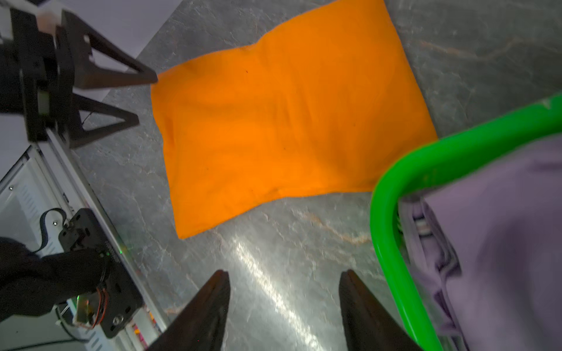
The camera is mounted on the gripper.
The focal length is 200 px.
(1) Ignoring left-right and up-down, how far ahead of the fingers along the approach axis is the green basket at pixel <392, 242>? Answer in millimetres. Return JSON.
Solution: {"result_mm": 48}
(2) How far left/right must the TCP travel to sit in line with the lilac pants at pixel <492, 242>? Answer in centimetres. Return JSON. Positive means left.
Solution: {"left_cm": -15.6}
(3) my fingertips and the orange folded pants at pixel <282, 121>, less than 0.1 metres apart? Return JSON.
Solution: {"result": false}
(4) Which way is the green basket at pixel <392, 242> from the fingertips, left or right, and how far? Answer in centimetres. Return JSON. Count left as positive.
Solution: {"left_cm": -8.4}
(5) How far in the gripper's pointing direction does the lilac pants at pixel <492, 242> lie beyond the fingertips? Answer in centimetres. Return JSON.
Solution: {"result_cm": 4.7}
